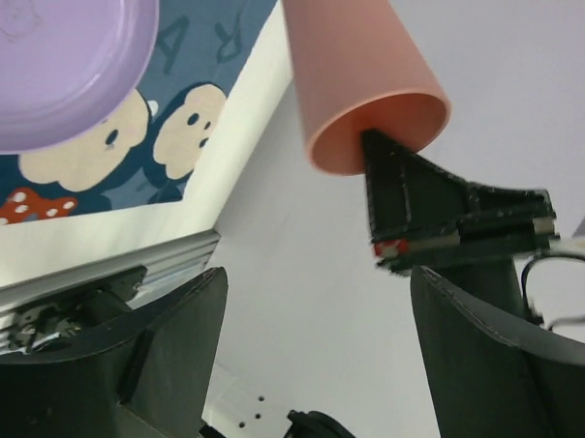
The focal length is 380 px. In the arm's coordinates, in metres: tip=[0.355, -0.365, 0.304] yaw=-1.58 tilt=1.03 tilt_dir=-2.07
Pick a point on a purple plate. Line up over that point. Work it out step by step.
Purple plate: at (76, 49)
Going straight down, the gripper lands: left of the picture
Error right in the picture ≈ 0.052 m
Error up in the picture ≈ -0.097 m
Picture right, in the arm's axes = (cos(yaw), sin(yaw)) = (cos(-1.58), sin(-1.58)) = (-0.009, -1.000)
Picture up, in the arm's axes = (-sin(yaw), cos(yaw)) = (1.000, -0.009)
Move = error right · picture right + error up · picture up = 0.052 · (-0.009, -1.000) + (-0.097) · (1.000, -0.009) = (-0.097, -0.051) m
New position = tip + move = (0.355, -0.365) + (-0.097, -0.051) = (0.258, -0.416) m
Distance to move = √((-0.097)² + (-0.051)²) = 0.110 m
Lined up already (within 0.02 m)? 0.110 ≥ 0.02, so no
